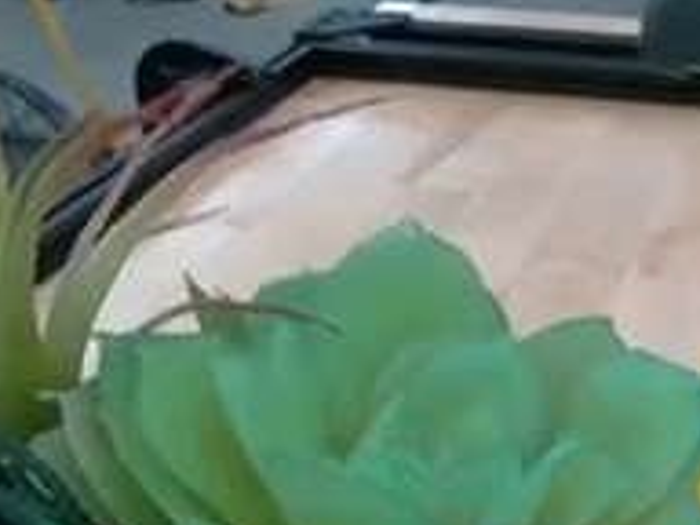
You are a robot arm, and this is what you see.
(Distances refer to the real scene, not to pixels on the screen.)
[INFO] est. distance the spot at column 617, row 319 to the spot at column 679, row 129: 9.7 in.
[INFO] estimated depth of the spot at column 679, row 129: 28.5 in.
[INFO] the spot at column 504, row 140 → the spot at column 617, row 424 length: 22.3 in.
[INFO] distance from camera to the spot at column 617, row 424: 6.8 in.
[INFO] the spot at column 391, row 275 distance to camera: 7.5 in.
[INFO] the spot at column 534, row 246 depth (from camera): 23.4 in.
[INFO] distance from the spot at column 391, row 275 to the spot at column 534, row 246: 16.3 in.
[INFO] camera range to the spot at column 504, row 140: 28.7 in.
